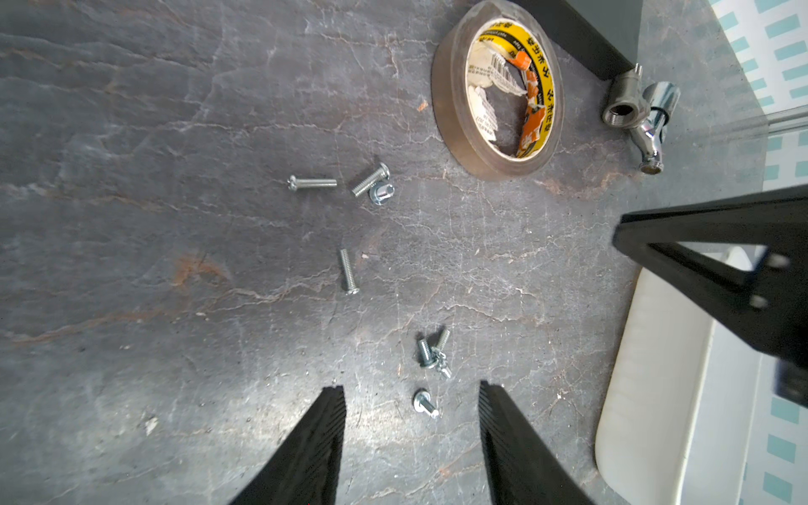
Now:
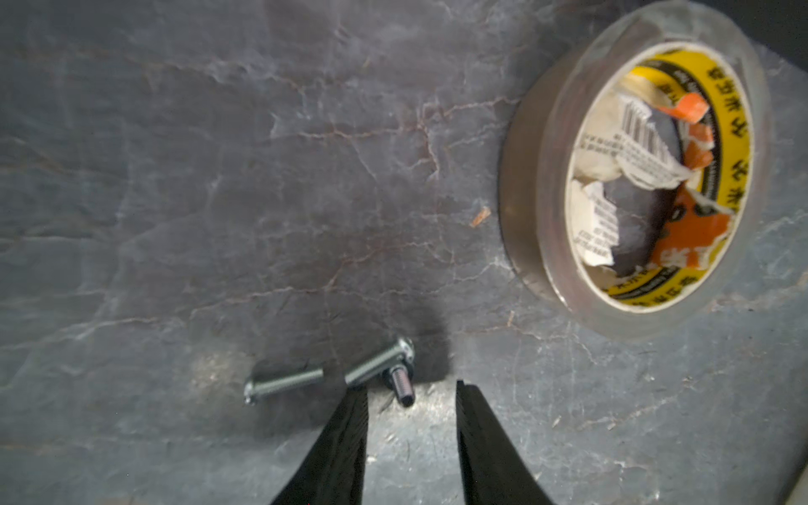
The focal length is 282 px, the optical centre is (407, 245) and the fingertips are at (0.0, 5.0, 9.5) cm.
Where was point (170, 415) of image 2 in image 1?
[235, 197]
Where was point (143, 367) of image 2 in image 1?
[220, 159]
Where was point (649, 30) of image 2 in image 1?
[494, 9]
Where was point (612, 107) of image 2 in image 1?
[486, 54]
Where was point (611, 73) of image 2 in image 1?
[480, 25]
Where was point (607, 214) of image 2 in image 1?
[489, 110]
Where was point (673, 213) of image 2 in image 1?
[524, 120]
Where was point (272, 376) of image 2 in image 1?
[305, 177]
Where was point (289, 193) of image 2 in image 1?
[315, 67]
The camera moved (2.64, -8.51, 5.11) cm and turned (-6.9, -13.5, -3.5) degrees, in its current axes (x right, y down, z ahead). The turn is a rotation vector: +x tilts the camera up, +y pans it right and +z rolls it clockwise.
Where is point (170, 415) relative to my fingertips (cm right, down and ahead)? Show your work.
Match in image 1: (235, 197)
Lens distortion: small
With the camera's turn undone = (235, 197) rotated by (6.9, 13.5, 3.5) degrees = (316, 160)
Parallax in y = 160 - 415 = -255 px
Pixels from centre = 160 - 245 = -85 px
Depth = (focal length * move down - pixels from centre * move ahead) / parallax = (282 * (-8.51) - (-85) * 5.11) / (-255) = (-2399.82 - (-434.35)) / (-255) = -1965.47 / (-255) = 7.7 cm
Right of the camera ≈ -6.5 cm
Down from the camera ≈ 4.4 cm
From the fingertips = (right, down, depth) - fingertips = (-6.5, 4.4, 7.7) - (0.0, 5.0, 9.5) = (-6.5, -0.6, -1.8) cm
Between the fingers? no
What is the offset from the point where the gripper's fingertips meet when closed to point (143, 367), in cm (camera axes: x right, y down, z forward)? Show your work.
Match in image 1: (220, 159)
Lens distortion: small
With the camera's turn undone = (220, 159) rotated by (6.9, 13.5, 3.5) degrees = (304, 124)
Parallax in y = 124 - 367 = -243 px
Pixels from centre = 124 - 245 = -121 px
Depth = (focal length * move down - pixels from centre * move ahead) / parallax = (282 * (-8.51) - (-121) * 5.11) / (-243) = (-2399.82 - (-618.31)) / (-243) = -1781.51 / (-243) = 7.3 cm
Right of the camera ≈ -6.9 cm
Down from the camera ≈ 3.0 cm
From the fingertips = (right, down, depth) - fingertips = (-6.9, 3.0, 7.3) - (0.0, 5.0, 9.5) = (-6.9, -2.0, -2.2) cm
Between the fingers? no
